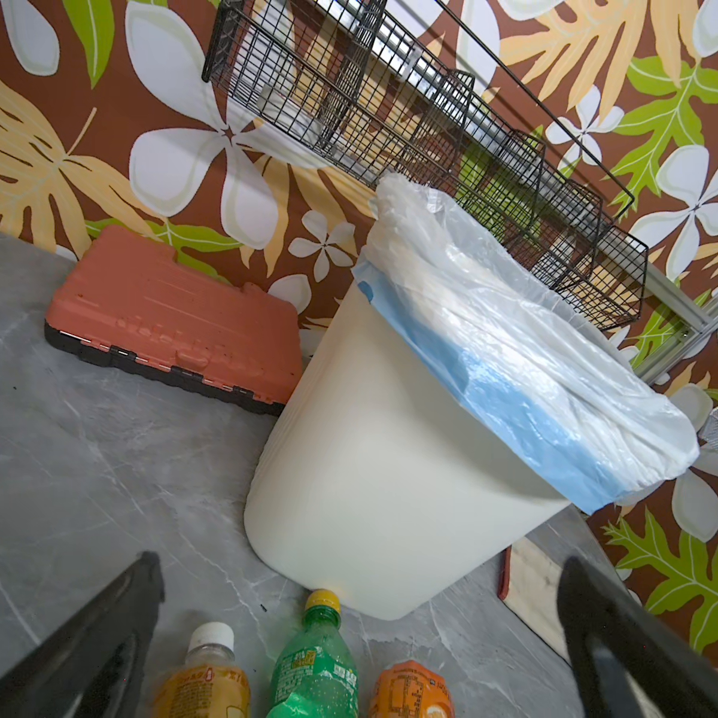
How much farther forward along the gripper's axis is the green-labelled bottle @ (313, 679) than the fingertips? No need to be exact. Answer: about 9 centimetres
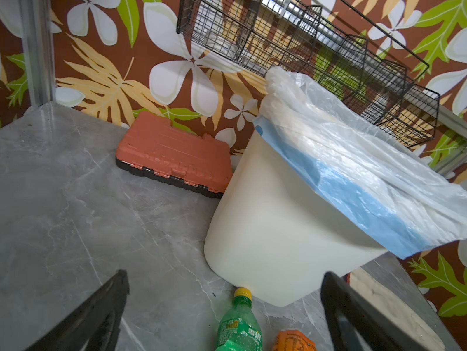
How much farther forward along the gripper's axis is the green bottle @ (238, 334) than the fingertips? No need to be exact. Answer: about 8 centimetres
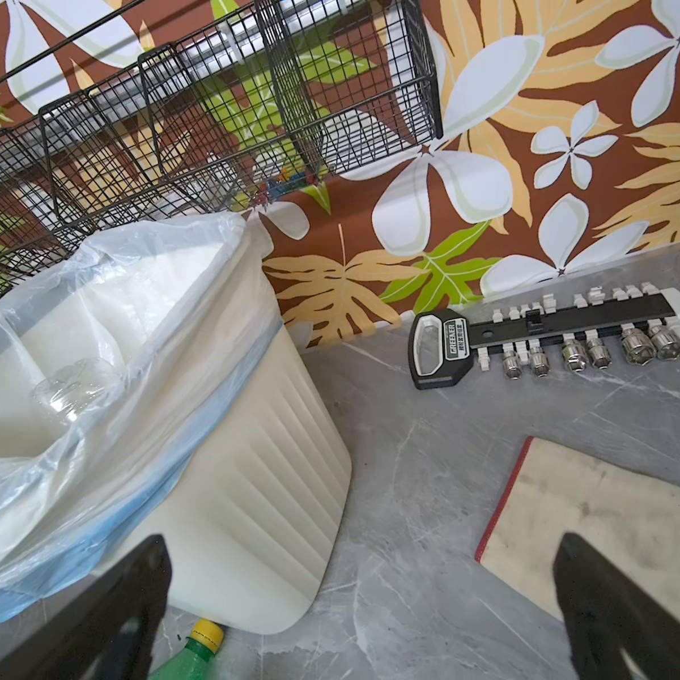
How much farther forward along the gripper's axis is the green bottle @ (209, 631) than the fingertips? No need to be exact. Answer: about 14 centimetres
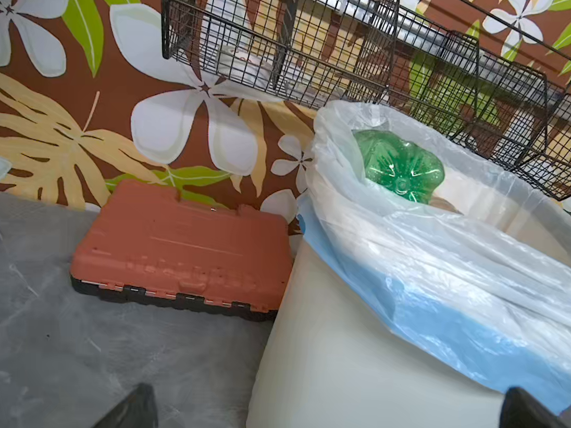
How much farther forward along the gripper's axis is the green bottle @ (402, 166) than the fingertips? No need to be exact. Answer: about 14 centimetres
